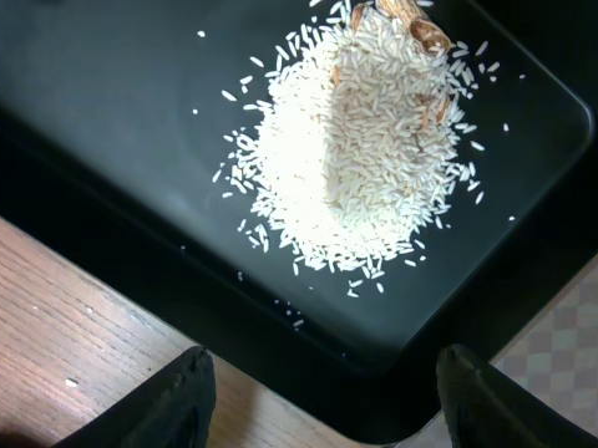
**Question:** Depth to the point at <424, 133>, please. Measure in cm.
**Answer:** around 17.3 cm

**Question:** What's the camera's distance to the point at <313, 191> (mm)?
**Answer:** around 184 mm

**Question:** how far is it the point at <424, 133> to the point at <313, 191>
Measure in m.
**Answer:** around 0.055 m

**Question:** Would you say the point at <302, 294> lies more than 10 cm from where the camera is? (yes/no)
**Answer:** yes

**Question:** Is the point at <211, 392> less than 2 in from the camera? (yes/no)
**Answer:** no

